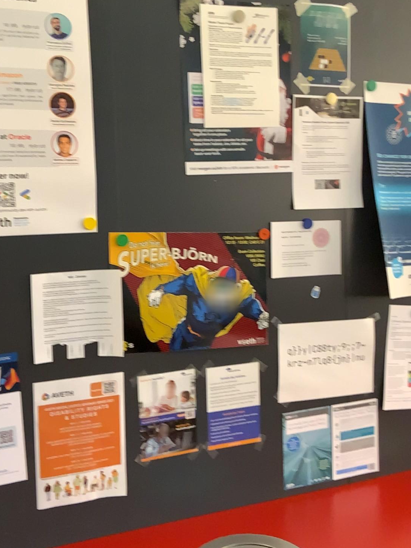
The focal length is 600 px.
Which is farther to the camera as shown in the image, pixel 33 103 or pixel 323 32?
pixel 323 32

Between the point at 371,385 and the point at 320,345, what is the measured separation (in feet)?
0.69

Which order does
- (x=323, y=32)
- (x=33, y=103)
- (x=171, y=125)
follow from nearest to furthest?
(x=33, y=103) → (x=171, y=125) → (x=323, y=32)

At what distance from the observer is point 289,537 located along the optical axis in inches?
57.2

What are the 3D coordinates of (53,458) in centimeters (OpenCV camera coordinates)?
(-35, 43, 141)

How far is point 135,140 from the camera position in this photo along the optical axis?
1403 mm

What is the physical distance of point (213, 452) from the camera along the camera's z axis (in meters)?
1.57

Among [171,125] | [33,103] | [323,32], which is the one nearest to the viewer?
[33,103]

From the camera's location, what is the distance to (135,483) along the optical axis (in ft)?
4.90

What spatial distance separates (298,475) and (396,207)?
78cm

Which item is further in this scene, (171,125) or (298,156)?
(298,156)

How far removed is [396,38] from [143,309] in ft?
3.34

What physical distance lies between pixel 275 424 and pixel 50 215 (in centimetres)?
81

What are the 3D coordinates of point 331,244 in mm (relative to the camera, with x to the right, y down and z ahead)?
(341, -81, 1629)

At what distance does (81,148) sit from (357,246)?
0.80m

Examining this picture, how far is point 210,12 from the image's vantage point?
1433 mm

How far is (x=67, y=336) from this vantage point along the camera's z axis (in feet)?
4.56

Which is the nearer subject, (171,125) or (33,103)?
(33,103)

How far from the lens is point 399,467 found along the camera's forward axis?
179 cm

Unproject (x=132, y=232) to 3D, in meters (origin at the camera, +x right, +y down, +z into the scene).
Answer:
(-0.18, -0.10, 1.43)

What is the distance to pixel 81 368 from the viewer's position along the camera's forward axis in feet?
4.61

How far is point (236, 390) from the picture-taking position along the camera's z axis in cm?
157

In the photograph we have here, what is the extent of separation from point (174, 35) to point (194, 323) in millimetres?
700
